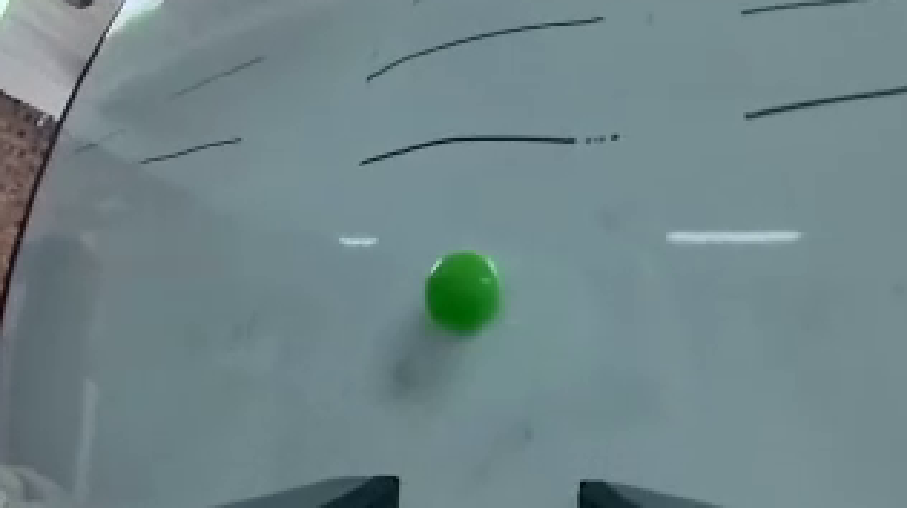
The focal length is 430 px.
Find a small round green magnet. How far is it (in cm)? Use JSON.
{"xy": [460, 294], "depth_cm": 14.0}
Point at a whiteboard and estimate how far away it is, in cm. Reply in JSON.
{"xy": [853, 317], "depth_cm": 10.6}
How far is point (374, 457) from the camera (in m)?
0.146
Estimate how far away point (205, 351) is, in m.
0.194
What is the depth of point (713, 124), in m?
0.139
